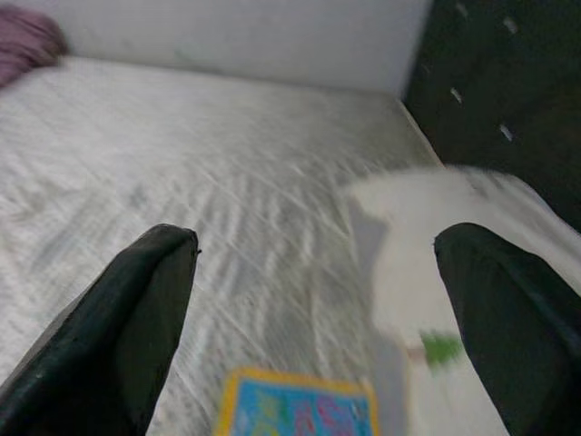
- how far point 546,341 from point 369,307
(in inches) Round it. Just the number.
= 18
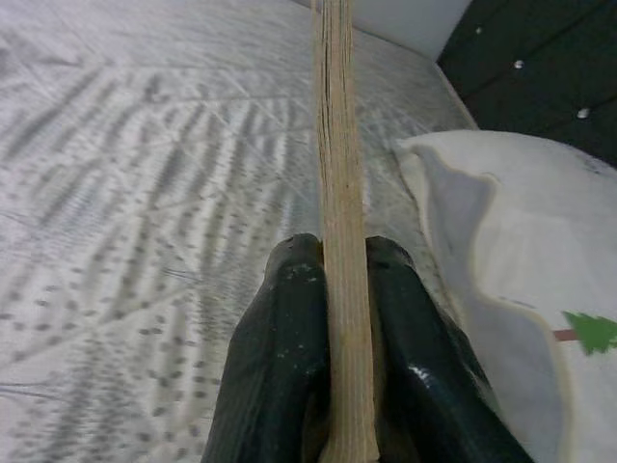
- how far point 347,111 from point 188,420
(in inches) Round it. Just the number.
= 11
